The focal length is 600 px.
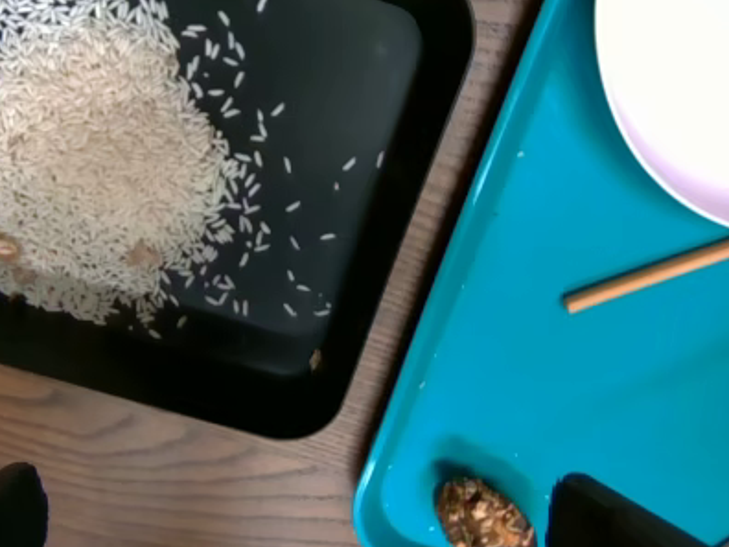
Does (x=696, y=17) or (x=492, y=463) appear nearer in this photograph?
(x=696, y=17)

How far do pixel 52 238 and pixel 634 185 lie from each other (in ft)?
0.816

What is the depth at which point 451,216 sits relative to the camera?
0.263m

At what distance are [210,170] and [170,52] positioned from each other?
0.048 meters

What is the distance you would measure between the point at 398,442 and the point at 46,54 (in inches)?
9.08

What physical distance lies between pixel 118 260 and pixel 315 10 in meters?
0.132

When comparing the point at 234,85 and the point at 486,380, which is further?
the point at 486,380

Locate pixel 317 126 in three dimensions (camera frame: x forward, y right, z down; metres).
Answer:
(0.243, -0.020, -0.060)

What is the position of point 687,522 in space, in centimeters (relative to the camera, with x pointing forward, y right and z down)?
(32.2, 16.5, 12.8)

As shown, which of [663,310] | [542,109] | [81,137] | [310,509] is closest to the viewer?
[81,137]

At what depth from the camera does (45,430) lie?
0.280 metres

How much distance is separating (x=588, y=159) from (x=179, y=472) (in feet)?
0.786

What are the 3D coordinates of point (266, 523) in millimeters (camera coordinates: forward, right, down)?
(306, -52, 131)

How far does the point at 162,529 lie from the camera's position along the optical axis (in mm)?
303

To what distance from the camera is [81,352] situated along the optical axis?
0.823ft

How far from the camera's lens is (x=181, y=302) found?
26.2 centimetres

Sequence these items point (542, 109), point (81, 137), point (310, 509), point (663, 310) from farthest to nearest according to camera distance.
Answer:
point (310, 509), point (663, 310), point (542, 109), point (81, 137)

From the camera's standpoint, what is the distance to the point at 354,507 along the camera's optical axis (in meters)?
0.287

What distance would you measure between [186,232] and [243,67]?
0.237 feet

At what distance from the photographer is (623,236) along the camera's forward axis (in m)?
0.271

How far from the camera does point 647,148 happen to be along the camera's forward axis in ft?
0.808

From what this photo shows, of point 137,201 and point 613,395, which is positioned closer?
point 137,201

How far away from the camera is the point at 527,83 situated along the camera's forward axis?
0.238 m
